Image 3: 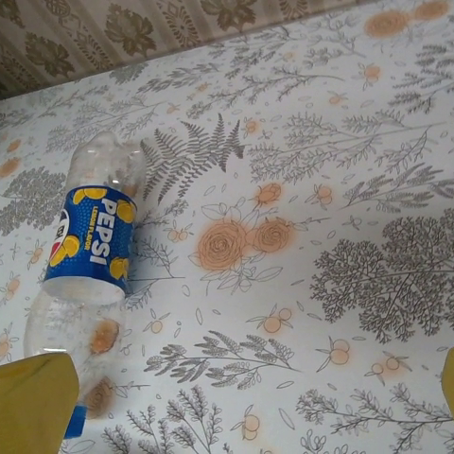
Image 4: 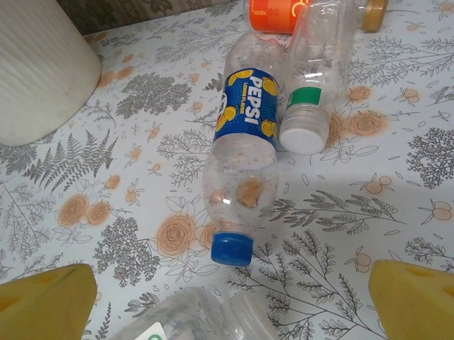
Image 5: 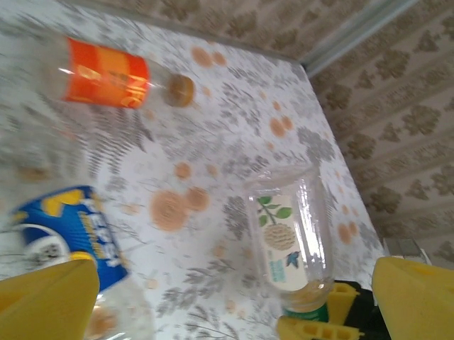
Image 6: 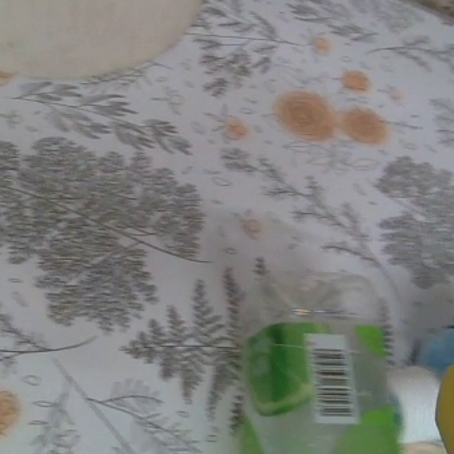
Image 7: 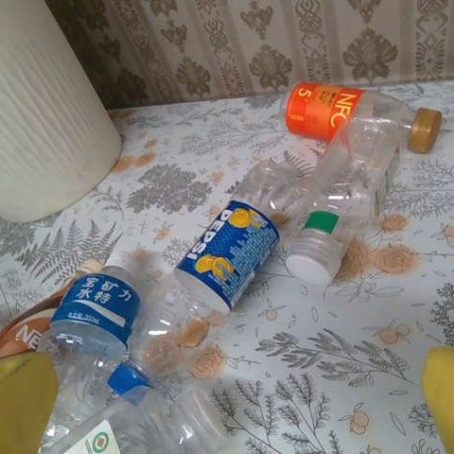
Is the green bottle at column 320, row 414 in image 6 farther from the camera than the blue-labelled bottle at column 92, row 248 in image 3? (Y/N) N
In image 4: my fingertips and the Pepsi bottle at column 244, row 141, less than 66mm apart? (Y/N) N
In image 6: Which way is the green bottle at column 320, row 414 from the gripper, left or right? right
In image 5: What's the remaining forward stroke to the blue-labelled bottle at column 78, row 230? 88mm
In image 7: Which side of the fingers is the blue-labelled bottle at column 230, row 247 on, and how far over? 3mm left
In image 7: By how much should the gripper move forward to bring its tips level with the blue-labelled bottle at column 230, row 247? 187mm
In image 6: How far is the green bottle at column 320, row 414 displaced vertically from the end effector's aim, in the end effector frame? 87mm down
